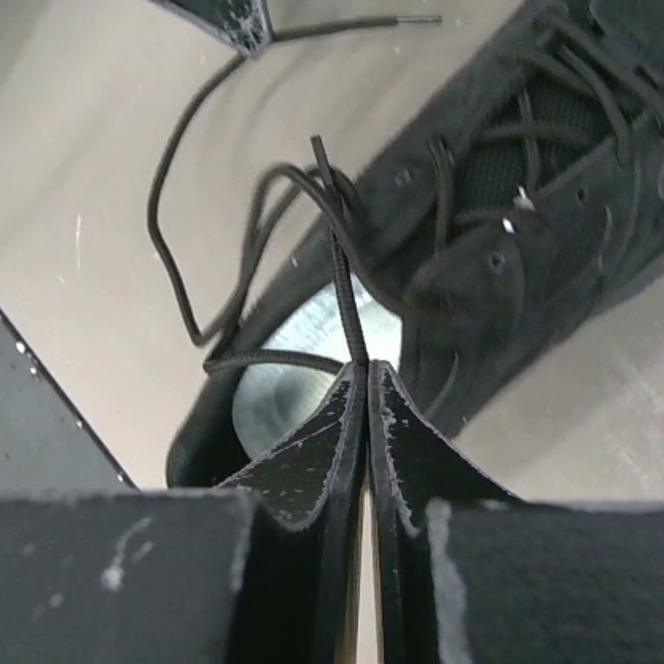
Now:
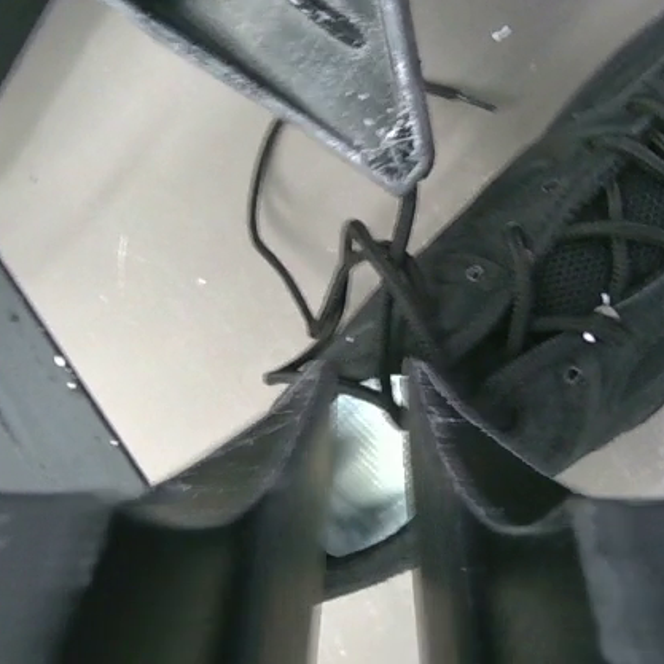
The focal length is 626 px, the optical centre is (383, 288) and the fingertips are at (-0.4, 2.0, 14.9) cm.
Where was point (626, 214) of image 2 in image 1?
[536, 118]
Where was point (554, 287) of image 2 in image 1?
[476, 187]
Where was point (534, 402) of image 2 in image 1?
[461, 289]
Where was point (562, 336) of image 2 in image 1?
[484, 227]
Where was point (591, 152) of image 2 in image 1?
[502, 65]
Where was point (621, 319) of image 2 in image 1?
[537, 209]
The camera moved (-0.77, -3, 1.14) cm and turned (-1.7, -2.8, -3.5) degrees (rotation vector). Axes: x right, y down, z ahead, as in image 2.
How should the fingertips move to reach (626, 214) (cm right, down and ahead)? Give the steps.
Same point in image 1: (536, 118)
Lens distortion: small
Without the rotation = (536, 118) rotated by (1.7, 2.8, 3.5) degrees = (581, 106)
Disparity in y = 106 − 214 = -108 px
Pixels from centre = 106 − 288 = -182 px
Depth = (focal length × move down − pixels from centre × move ahead) / disparity = (626 × (-3) − (-182) × 1.14) / (-108) = (-1878 − (-207.48)) / (-108) = -1670.52 / (-108) = 15.5 cm
Right of the camera = (x − centre x) × depth / focal length = (626 − 383) × 15.5 / 626 = 6.0 cm
Down from the camera = (y − centre y) × depth / focal length = (214 − 288) × 15.5 / 626 = -1.8 cm
From the fingertips = (right, down, depth) − fingertips = (6.0, -1.8, 15.5) − (-0.4, 2.0, 14.9) = (6.4, -3.8, 0.6) cm
Between the fingers? no
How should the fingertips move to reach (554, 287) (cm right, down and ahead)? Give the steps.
Same point in image 1: (476, 187)
Lens distortion: small
Without the rotation = (476, 187) rotated by (1.7, 2.8, 3.5) degrees = (515, 174)
Disparity in y = 174 − 287 = -113 px
Pixels from centre = 174 − 288 = -114 px
Depth = (focal length × move down − pixels from centre × move ahead) / disparity = (626 × (-3) − (-114) × 1.14) / (-113) = (-1878 − (-129.96)) / (-113) = -1748.04 / (-113) = 15.5 cm
Right of the camera = (x − centre x) × depth / focal length = (554 − 383) × 15.5 / 626 = 4.2 cm
Down from the camera = (y − centre y) × depth / focal length = (287 − 288) × 15.5 / 626 = 0.0 cm
From the fingertips = (right, down, depth) − fingertips = (4.2, 0.0, 15.5) − (-0.4, 2.0, 14.9) = (4.6, -2.0, 0.6) cm
Between the fingers? no
